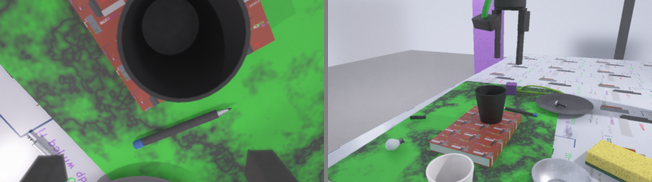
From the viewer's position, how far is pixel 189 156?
31.1cm

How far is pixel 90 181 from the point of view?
12.47 inches

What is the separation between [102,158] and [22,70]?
0.136 m

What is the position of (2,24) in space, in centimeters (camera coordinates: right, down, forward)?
(-15.7, -6.5, 23.9)

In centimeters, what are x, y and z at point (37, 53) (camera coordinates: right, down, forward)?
(-12.9, -3.8, 25.1)

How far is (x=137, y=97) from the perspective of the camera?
254 mm

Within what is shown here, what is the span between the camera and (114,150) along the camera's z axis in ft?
0.984

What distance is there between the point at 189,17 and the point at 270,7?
9.1cm

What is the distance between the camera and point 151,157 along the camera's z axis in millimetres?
307

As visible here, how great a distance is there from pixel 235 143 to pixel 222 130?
2.6 cm

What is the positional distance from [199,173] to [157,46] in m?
0.182

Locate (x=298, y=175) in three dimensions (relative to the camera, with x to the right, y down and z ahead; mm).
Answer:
(183, 114, 335)

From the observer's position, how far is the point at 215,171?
32.2 centimetres

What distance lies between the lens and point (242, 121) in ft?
0.979

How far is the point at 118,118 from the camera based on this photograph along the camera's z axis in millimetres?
285

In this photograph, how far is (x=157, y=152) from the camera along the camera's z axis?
305 mm
